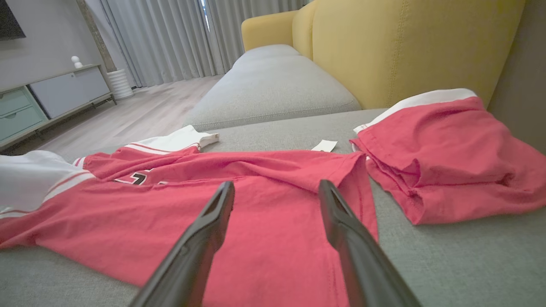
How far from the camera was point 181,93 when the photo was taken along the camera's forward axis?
2.64m

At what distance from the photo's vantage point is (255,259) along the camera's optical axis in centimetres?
16.5

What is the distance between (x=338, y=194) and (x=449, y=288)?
127 mm

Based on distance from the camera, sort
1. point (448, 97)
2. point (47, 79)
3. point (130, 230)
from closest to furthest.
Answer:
point (130, 230)
point (448, 97)
point (47, 79)

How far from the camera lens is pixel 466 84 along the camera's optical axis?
49.6 centimetres

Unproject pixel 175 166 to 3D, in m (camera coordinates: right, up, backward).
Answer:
(-0.120, 0.005, -0.257)

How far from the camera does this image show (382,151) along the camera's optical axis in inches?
9.93

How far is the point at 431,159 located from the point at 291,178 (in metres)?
0.13

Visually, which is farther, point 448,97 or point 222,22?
point 222,22

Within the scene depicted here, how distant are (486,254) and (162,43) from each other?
164.23 inches

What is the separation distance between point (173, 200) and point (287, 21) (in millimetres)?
2729

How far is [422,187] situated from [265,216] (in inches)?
5.87

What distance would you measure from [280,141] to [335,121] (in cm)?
12.6

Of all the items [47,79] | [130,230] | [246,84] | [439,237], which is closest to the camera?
[439,237]

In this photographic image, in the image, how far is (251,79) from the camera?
84.1 cm

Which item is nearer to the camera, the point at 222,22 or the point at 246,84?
the point at 246,84

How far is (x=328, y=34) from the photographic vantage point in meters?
0.98

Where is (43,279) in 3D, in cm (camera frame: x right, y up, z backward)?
(-21.2, -10.1, -18.1)

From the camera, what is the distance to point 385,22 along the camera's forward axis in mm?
484

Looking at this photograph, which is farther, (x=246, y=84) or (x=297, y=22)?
(x=297, y=22)

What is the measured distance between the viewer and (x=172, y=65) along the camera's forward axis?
3.41 m

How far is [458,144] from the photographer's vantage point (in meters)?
0.21

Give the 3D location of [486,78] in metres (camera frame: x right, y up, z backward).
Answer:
(0.526, 0.226, -0.491)
